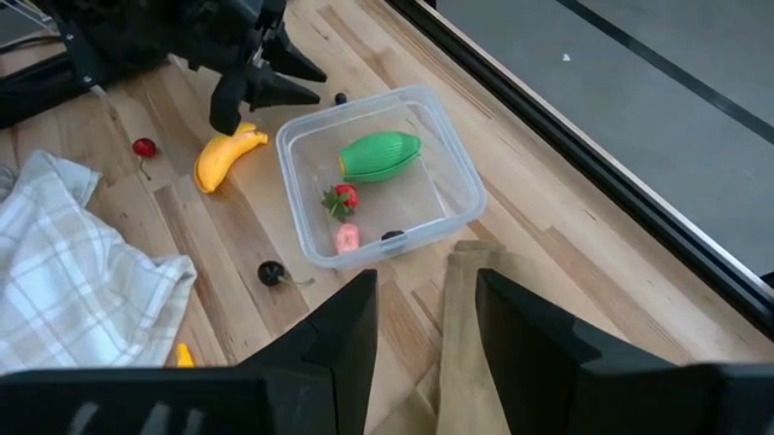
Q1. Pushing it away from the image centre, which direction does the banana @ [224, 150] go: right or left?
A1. left

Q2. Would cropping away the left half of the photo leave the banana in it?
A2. no

